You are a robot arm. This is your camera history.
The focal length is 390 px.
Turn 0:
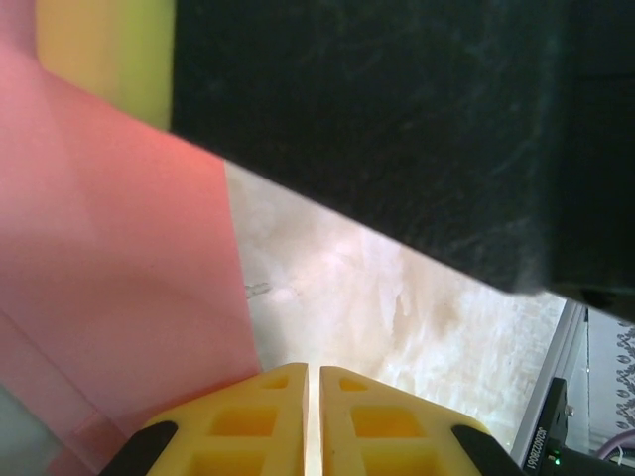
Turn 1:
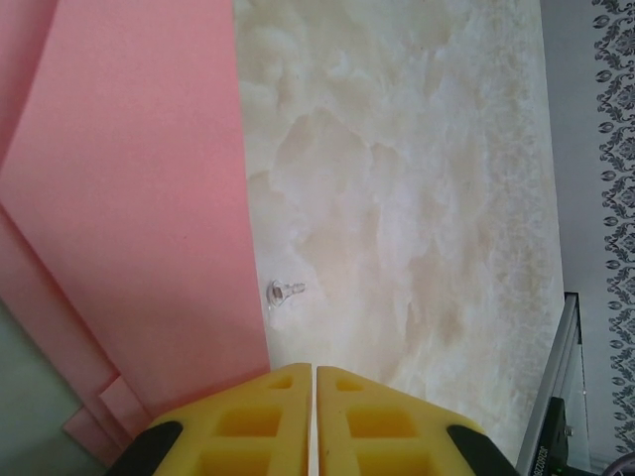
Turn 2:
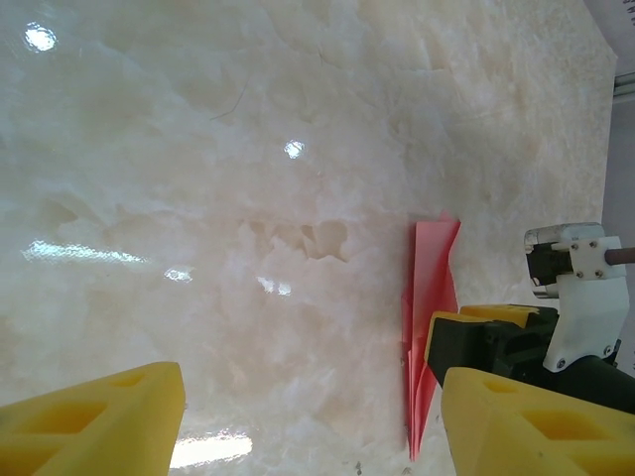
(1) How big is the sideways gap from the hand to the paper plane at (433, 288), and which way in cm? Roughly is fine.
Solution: 10 right
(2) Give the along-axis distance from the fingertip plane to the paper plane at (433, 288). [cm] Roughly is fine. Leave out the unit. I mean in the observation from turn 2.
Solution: 21
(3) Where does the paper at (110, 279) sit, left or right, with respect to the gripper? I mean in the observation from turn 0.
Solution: left
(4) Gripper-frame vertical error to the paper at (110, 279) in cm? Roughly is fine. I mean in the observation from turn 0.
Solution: 4 up
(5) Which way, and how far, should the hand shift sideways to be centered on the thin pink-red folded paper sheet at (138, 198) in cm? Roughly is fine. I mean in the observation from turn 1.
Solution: 3 left
